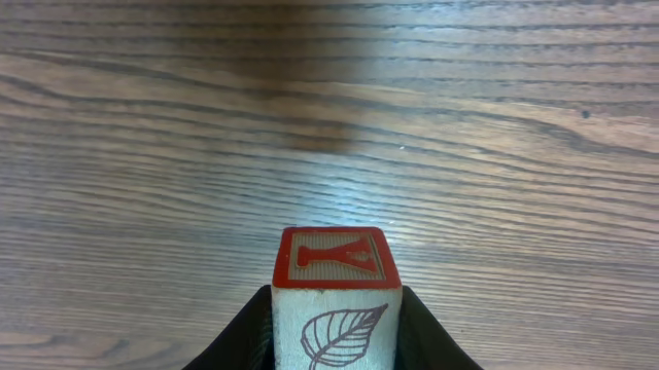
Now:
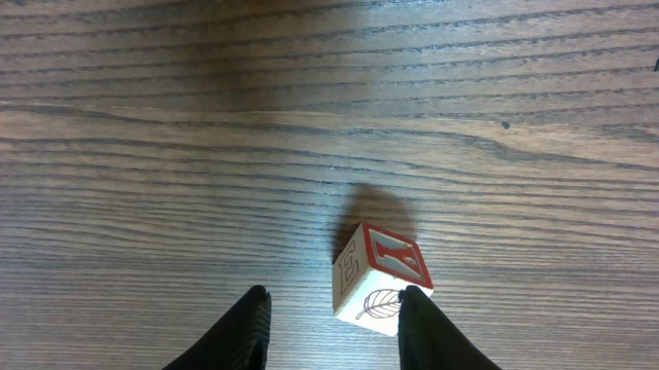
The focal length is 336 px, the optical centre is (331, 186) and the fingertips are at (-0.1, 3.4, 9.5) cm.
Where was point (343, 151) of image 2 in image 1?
[416, 131]
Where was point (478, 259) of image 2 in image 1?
[528, 249]
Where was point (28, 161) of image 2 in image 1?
[84, 121]
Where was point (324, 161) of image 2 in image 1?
[396, 140]
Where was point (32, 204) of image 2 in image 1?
[83, 166]
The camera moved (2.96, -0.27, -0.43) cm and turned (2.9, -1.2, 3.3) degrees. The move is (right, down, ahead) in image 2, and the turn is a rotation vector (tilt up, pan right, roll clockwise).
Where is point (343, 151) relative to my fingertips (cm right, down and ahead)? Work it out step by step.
In image 1: (416, 131)
Lens distortion: small
With the camera's turn undone = (416, 131) rotated by (-2.9, 1.2, -3.3) degrees = (420, 143)
Shift in x = 420 − 343 = 77 px
Pixels from centre = 420 − 331 = 89 px
Depth = (focal length × move right − pixels from centre × move ahead) / shift = (336 × 2.96 − 89 × (-0.43)) / 77 = (994.56 − (-38.27)) / 77 = 1032.83 / 77 = 13.4 cm
Right of the camera = (x − centre x) × depth / focal length = (343 − 331) × 13.4 / 336 = 0.5 cm
Down from the camera = (y − centre y) × depth / focal length = (151 − 186) × 13.4 / 336 = -1.4 cm
Offset = (right, down, depth) − fingertips = (0.5, -1.4, 13.4) − (-0.1, 3.4, 9.5) = (0.6, -4.8, 3.9) cm
Between the fingers? no
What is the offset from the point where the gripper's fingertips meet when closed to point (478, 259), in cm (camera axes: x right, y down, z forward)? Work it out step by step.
In image 1: (528, 249)
Lens distortion: small
With the camera's turn undone = (528, 249) rotated by (-2.9, 1.2, -3.3) degrees = (544, 256)
Shift in x = 544 − 478 = 66 px
Pixels from centre = 544 − 331 = 213 px
Depth = (focal length × move right − pixels from centre × move ahead) / shift = (336 × 2.96 − 213 × (-0.43)) / 66 = (994.56 − (-91.59)) / 66 = 1086.15 / 66 = 16.5 cm
Right of the camera = (x − centre x) × depth / focal length = (478 − 331) × 16.5 / 336 = 7.2 cm
Down from the camera = (y − centre y) × depth / focal length = (259 − 186) × 16.5 / 336 = 3.6 cm
Offset = (right, down, depth) − fingertips = (7.2, 3.6, 16.5) − (-0.1, 3.4, 9.5) = (7.3, 0.2, 7.0) cm
Between the fingers? no
